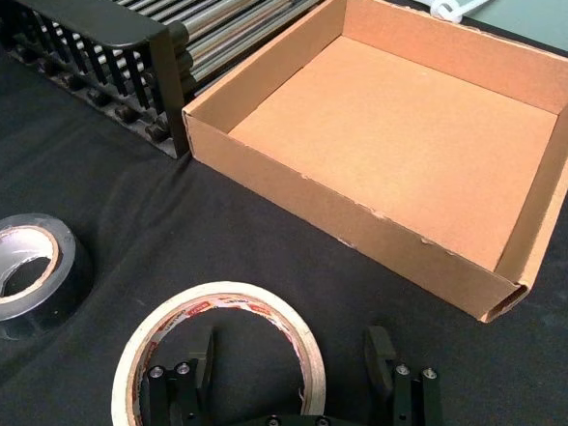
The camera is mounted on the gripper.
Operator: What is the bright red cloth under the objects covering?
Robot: The cloth under the objects is black, not red, and it covers the work surface.
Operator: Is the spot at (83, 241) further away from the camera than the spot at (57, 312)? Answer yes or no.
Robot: yes
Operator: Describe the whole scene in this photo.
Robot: A shallow, open cardboard box sits on a black cloth beside a black-framed rack of metal rollers. A pale roll of tape lies near the black gripper fingers at the bottom, and a darker roll of tape is at the left edge.
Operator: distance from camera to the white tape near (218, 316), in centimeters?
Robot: 18.7 cm
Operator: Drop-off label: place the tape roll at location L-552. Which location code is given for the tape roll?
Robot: Location L-552
